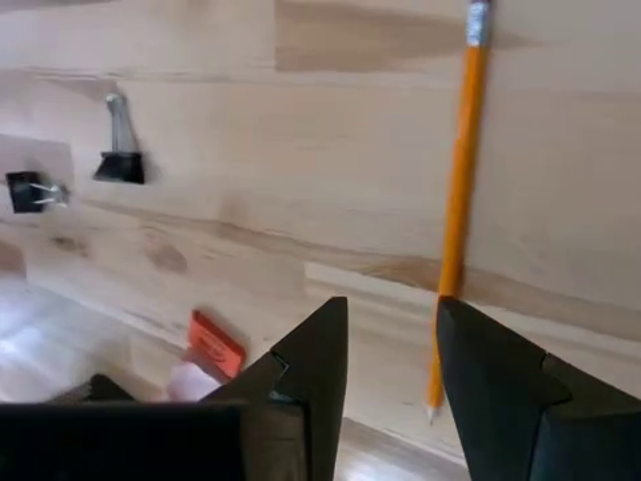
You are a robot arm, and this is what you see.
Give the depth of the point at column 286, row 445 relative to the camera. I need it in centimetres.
4.8 centimetres
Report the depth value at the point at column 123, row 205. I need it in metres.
0.314 metres
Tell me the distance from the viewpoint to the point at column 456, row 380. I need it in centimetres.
8.8 centimetres
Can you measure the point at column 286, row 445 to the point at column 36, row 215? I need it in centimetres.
41.6 centimetres
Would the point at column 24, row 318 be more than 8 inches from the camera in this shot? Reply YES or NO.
YES
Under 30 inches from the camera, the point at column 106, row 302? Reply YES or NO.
YES
